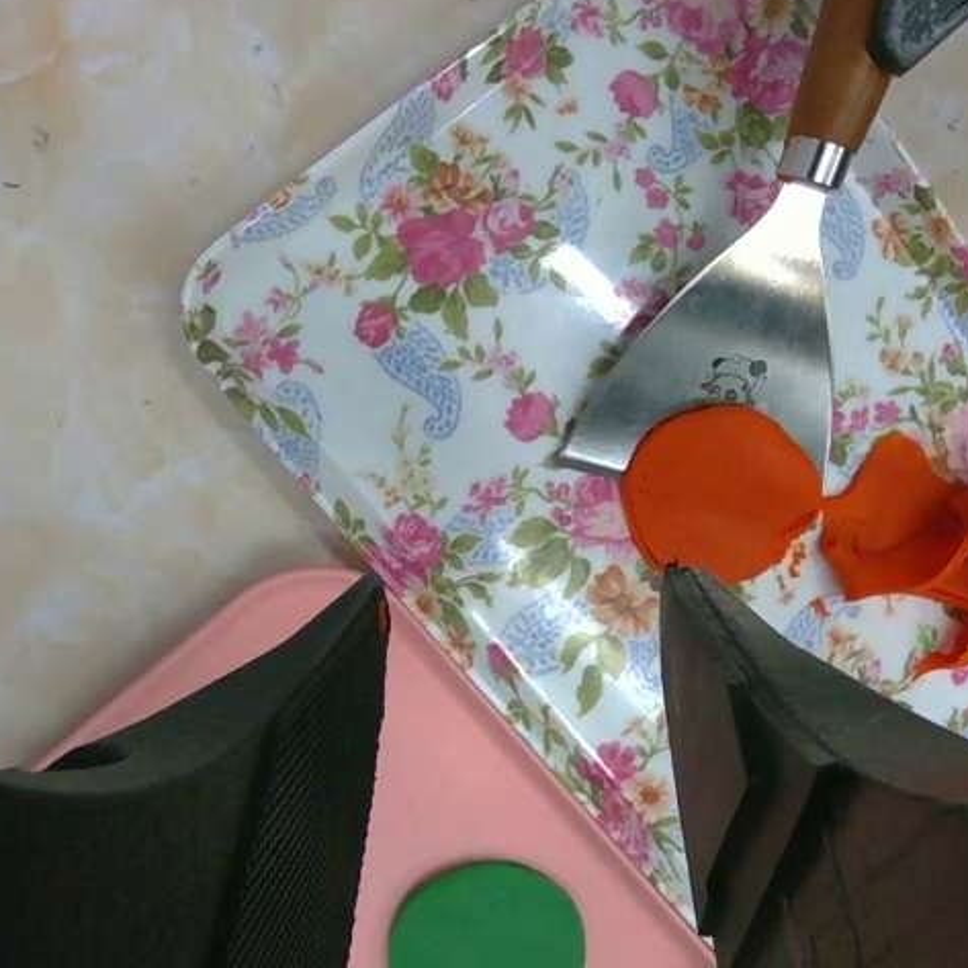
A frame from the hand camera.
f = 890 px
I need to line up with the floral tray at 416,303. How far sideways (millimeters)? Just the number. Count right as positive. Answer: -36
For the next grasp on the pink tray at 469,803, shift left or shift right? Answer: left
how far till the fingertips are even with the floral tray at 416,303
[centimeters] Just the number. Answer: 13.1
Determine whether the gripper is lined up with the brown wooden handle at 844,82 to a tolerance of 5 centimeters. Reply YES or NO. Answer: NO.
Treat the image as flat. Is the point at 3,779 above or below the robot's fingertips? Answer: Below.
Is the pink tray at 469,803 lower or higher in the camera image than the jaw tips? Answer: Lower.
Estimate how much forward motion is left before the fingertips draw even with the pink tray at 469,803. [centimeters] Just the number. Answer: 1.9
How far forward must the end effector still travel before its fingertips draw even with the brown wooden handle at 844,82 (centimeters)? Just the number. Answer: 15.2
